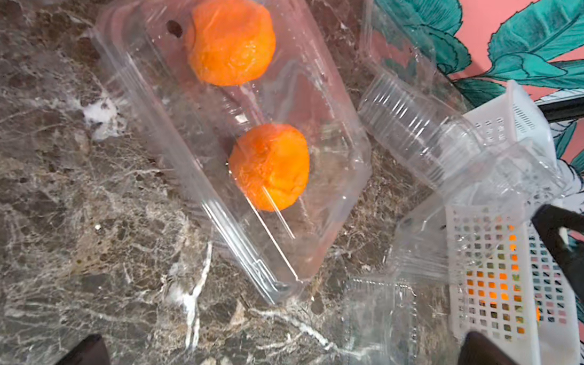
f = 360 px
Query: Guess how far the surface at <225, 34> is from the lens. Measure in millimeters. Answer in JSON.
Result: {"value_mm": 199}
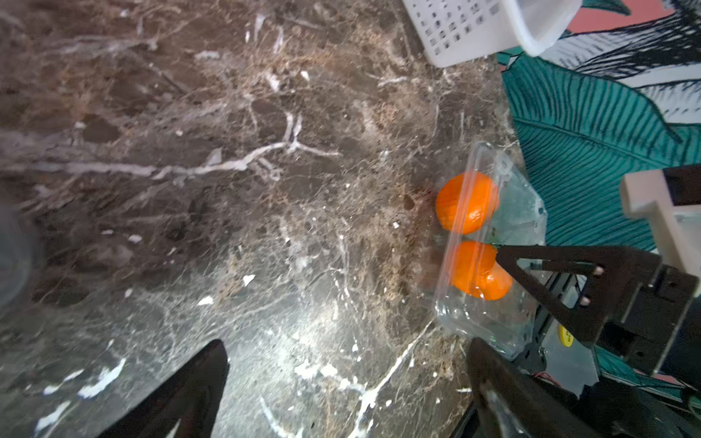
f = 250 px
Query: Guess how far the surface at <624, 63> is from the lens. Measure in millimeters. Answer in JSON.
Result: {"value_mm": 351}
